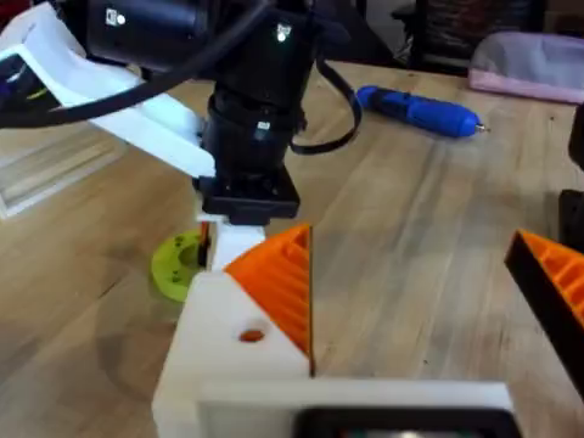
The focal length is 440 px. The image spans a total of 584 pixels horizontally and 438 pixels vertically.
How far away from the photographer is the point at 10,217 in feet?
1.671

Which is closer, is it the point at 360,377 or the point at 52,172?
the point at 360,377

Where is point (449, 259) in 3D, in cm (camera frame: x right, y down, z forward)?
(15.7, 4.0, 43.5)

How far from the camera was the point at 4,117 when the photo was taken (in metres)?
0.221

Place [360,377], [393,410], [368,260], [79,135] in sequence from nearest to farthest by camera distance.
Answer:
[393,410]
[360,377]
[368,260]
[79,135]

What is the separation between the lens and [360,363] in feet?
1.114

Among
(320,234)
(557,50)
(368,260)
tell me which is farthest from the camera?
(557,50)

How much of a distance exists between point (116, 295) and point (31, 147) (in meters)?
0.251

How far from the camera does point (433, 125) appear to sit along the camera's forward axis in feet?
2.148

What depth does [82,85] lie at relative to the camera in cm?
24.5

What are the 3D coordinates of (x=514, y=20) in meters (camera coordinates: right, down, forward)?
(0.825, -0.738, 1.626)

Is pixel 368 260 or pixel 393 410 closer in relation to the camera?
pixel 393 410

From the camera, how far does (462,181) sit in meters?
0.552

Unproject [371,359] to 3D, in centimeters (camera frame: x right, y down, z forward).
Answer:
(6.2, 11.0, 34.2)

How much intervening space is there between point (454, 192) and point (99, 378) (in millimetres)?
422

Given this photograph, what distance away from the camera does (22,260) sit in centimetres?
44.8

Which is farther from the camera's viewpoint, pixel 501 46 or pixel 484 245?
pixel 501 46

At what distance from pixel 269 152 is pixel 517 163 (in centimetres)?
43.8

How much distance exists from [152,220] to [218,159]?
240 millimetres

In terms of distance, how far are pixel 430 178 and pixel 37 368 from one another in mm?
462

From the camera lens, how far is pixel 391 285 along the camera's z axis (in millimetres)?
406

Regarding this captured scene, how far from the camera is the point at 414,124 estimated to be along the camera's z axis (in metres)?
0.682

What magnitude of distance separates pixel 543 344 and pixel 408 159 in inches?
12.38
